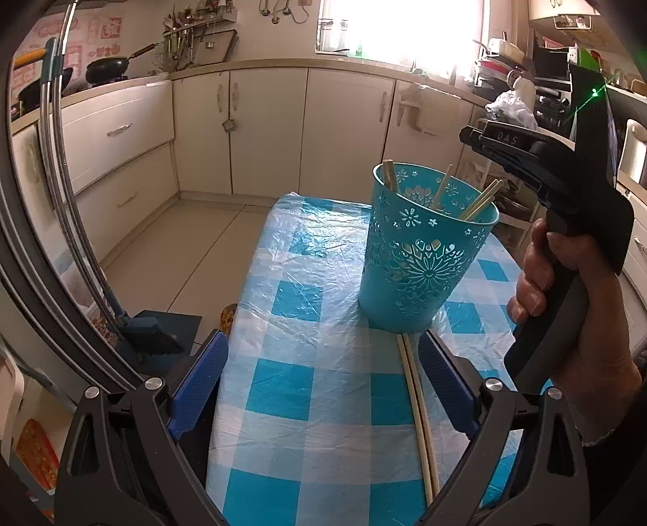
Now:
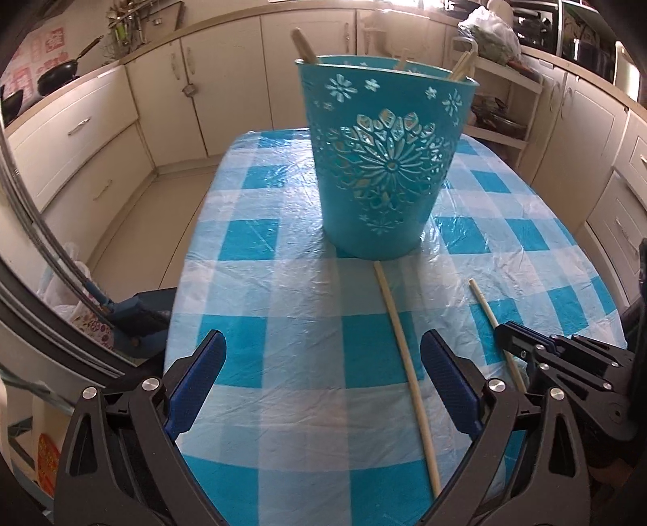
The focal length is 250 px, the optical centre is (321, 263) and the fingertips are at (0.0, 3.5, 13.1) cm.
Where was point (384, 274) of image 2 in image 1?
[403, 345]
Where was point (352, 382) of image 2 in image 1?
[376, 421]
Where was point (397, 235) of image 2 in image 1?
[418, 317]
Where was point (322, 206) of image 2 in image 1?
[364, 287]
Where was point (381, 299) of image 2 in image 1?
[400, 363]
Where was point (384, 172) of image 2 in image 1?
[422, 277]
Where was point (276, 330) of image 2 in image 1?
[321, 378]
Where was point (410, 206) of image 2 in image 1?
[433, 300]
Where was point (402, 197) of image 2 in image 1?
[430, 293]
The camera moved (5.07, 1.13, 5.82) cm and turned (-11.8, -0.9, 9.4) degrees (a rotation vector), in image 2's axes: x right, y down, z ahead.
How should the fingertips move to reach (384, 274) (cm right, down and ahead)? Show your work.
Same point in image 1: (403, 345)
Lens distortion: too large to triangulate
Depth by eye ≈ 20.8 cm
Right of the camera = (x - centre x) · depth / focal length = (384 - 321) · 20.8 / 250 = 5.2 cm
Down from the camera = (y - centre y) · depth / focal length = (274 - 263) · 20.8 / 250 = 0.9 cm
Offset = (right, down, depth) - fingertips = (5.2, 0.9, 20.8) - (0.0, 3.5, 13.1) = (5.2, -2.6, 7.7) cm
Would closing now pinch that exact spot? no
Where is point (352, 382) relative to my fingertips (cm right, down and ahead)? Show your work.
Same point in image 1: (376, 421)
Lens distortion: too large to triangulate
Depth by eye ≈ 15.1 cm
Right of the camera ≈ 2.0 cm
Down from the camera ≈ 7.9 cm
Offset = (right, down, depth) - fingertips = (2.0, 7.9, 15.1) - (0.0, 3.5, 13.1) = (2.0, 4.4, 2.0) cm
Would closing now pinch that exact spot? no
